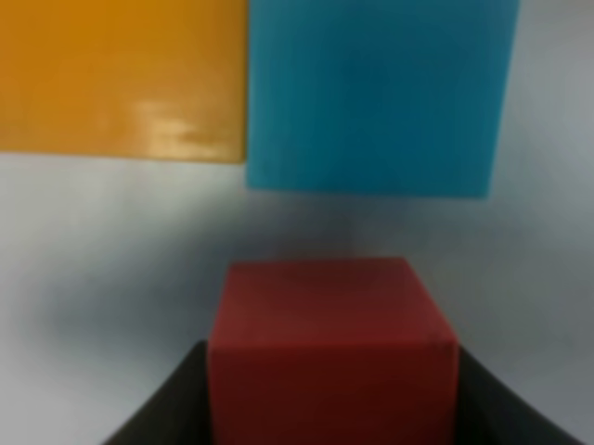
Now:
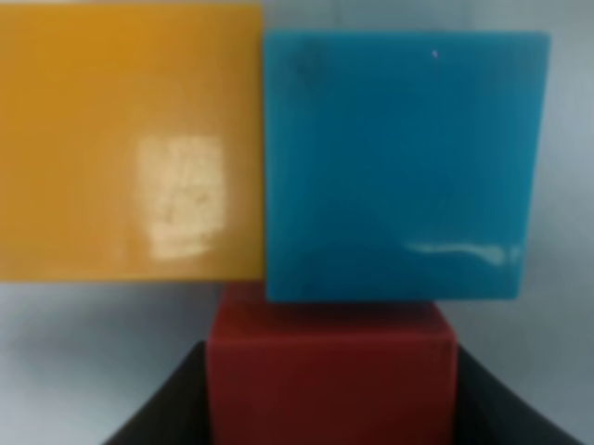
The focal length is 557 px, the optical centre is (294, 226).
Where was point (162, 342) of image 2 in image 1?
[154, 253]
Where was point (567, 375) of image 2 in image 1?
[542, 307]
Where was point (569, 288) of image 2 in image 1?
[549, 220]
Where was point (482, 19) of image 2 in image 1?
out of view
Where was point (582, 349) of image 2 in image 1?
[558, 282]
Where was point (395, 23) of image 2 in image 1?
out of view
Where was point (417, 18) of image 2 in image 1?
out of view
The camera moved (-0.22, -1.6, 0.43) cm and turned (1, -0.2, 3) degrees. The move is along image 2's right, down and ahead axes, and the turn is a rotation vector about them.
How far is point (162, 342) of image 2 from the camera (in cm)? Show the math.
Same point in image 1: (154, 253)
Lens distortion: small
Without the rotation = (154, 253) rotated by (-1, 0.2, -3) degrees = (158, 270)
Parallax in y = 270 − 342 = -72 px
Pixels from centre = 270 − 226 = 44 px
Depth = (focal length × move down − pixels from centre × move ahead) ÷ parallax = (557 × (-1.6) − 44 × 0.43) ÷ (-72) = (-891.2 − 18.92) ÷ (-72) = -910.12 ÷ (-72) = 12.6 cm
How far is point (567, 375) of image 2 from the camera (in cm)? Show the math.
Same point in image 1: (542, 307)
Lens distortion: small
Without the rotation = (542, 307) rotated by (-1, 0.2, -3) degrees = (549, 304)
Parallax in y = 304 − 375 = -71 px
Pixels from centre = 304 − 226 = 78 px
Depth = (focal length × move down − pixels from centre × move ahead) ÷ parallax = (557 × (-1.6) − 78 × 0.43) ÷ (-71) = (-891.2 − 33.54) ÷ (-71) = -924.74 ÷ (-71) = 13.0 cm
